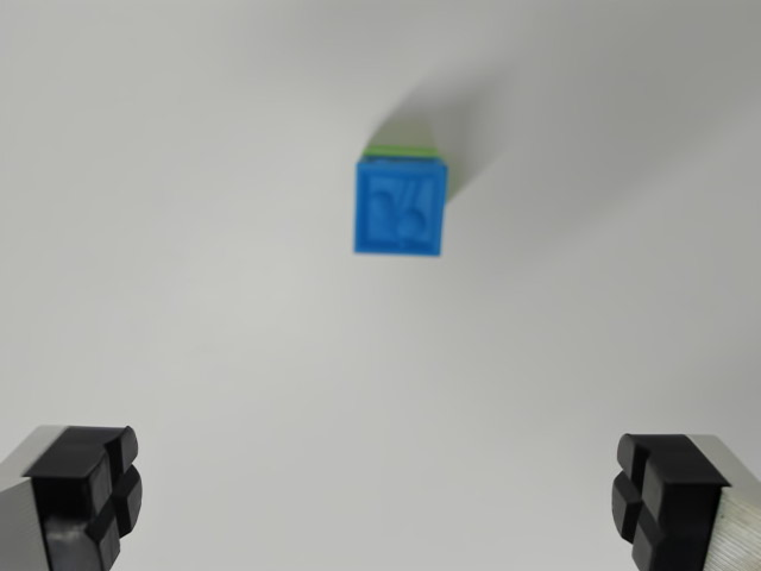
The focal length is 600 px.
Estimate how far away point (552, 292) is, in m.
0.479
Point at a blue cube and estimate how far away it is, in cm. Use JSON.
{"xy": [400, 189], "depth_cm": 35.6}
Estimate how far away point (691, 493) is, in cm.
9.0
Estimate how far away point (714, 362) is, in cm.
49.5
